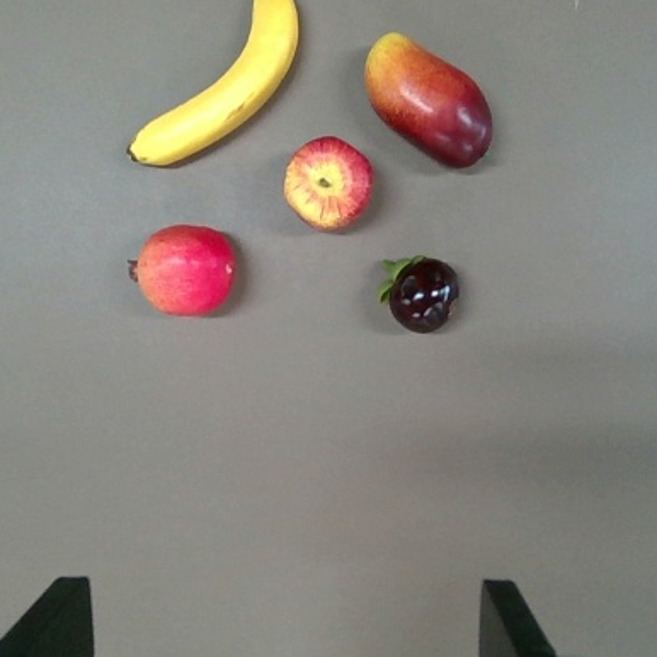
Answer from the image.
<question>Would a ruler show the apple near (331, 181) as wider than 4.5cm? Return a boolean.</question>
<answer>True</answer>
<question>Give me the depth of the banana near (223, 87). In centimeters, please. Just the number.</question>
<answer>53.2</answer>
<question>What's the 3D distance the banana near (223, 87) to the apple near (331, 181)? In centimeters, please. Just the number.</question>
<answer>12.5</answer>
